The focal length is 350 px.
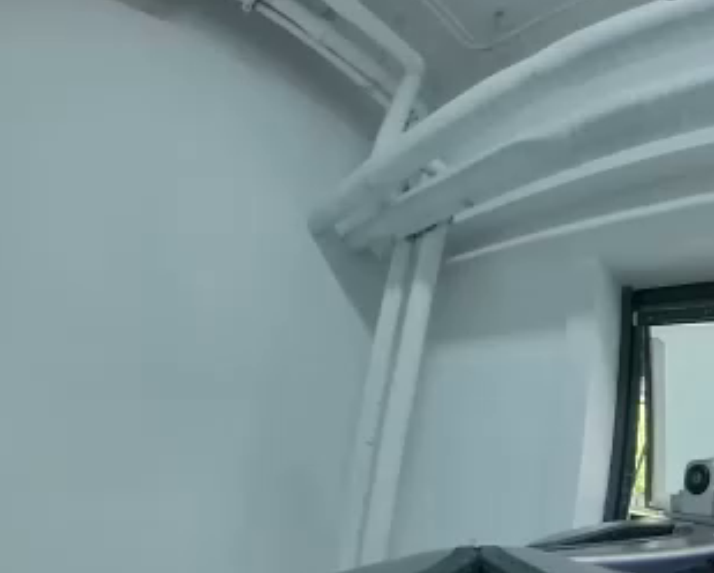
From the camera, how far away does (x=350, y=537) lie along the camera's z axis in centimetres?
120.5

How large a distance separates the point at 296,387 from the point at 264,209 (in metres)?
0.849

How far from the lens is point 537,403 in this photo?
0.974m

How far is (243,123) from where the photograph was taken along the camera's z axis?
1.793 meters

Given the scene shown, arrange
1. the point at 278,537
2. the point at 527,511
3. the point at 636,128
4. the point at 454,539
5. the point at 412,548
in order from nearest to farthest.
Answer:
the point at 636,128 → the point at 527,511 → the point at 454,539 → the point at 412,548 → the point at 278,537

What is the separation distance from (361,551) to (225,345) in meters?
1.023

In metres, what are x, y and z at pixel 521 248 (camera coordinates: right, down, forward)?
(0.634, -0.177, 1.305)

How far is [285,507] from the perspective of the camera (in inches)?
57.06

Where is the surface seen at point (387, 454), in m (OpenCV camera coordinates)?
(0.087, 0.615, 1.202)

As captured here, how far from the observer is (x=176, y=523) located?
1234mm

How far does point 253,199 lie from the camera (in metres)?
1.743

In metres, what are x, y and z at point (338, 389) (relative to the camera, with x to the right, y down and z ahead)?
(-0.107, 0.505, 1.733)

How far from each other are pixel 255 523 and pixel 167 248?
122.8cm

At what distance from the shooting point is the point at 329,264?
6.123 ft

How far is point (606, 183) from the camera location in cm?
99.0

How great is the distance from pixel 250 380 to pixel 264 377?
0.062m

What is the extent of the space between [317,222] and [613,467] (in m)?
1.665

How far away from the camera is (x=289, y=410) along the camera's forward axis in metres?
1.595

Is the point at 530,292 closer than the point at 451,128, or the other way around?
the point at 451,128

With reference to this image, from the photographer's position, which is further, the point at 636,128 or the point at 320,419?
the point at 320,419

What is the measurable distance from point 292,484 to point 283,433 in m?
0.246

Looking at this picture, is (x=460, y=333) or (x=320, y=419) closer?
(x=460, y=333)

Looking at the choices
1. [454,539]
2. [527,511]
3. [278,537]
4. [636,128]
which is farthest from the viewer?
[278,537]
